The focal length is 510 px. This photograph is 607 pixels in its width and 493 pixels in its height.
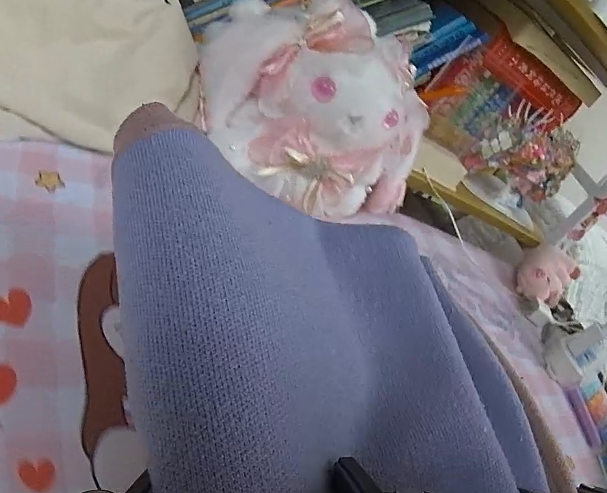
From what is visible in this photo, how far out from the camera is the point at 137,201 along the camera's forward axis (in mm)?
153

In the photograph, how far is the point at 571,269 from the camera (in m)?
0.64

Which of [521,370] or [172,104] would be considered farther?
[521,370]

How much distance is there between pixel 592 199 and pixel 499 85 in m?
0.23

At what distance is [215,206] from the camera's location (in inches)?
6.21

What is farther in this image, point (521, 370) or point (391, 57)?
point (521, 370)

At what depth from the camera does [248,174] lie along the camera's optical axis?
1.311 feet

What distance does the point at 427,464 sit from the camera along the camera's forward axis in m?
0.15

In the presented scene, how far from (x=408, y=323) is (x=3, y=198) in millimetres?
242

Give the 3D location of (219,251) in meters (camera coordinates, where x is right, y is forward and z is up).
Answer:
(-0.024, 0.148, -0.001)

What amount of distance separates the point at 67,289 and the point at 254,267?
0.15m

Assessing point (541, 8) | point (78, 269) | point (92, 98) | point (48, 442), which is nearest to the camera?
point (48, 442)

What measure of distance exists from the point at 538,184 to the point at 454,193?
15.3 cm

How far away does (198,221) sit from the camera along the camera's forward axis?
0.495ft

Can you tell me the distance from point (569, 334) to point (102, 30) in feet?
2.03

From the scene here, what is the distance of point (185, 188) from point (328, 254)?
0.06 metres

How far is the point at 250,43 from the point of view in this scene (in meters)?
0.36

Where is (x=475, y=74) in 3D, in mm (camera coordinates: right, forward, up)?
(203, 560, 209)

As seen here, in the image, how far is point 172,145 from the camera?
0.550 feet

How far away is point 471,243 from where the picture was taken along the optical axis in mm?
651

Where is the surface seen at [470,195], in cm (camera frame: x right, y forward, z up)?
(21.6, 64.5, 7.2)

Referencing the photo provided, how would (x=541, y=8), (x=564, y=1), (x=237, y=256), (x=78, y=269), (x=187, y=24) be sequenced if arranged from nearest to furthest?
(x=237, y=256) → (x=78, y=269) → (x=187, y=24) → (x=564, y=1) → (x=541, y=8)
